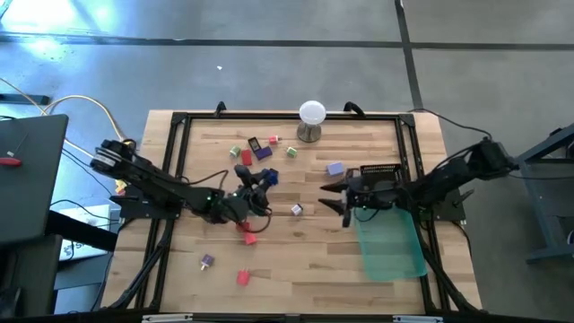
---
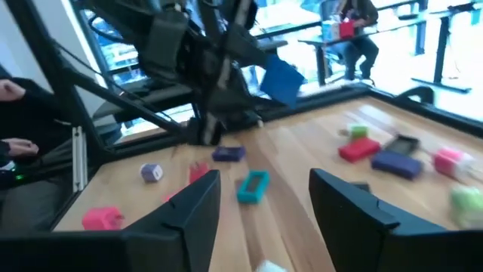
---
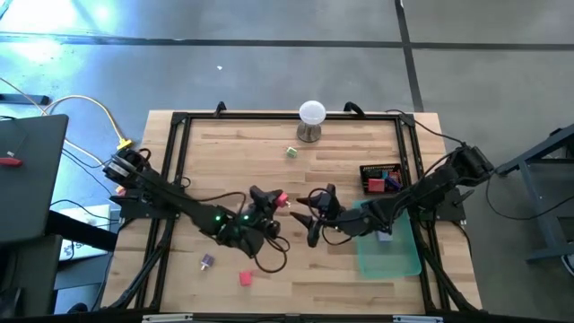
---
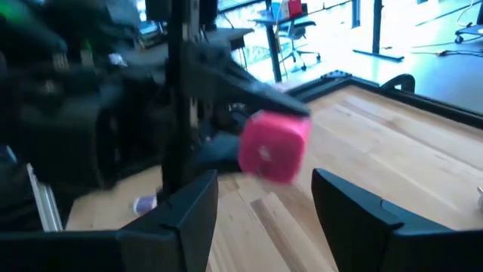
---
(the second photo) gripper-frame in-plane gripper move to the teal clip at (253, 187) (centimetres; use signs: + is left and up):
(+0, -16)
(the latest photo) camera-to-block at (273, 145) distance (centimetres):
13
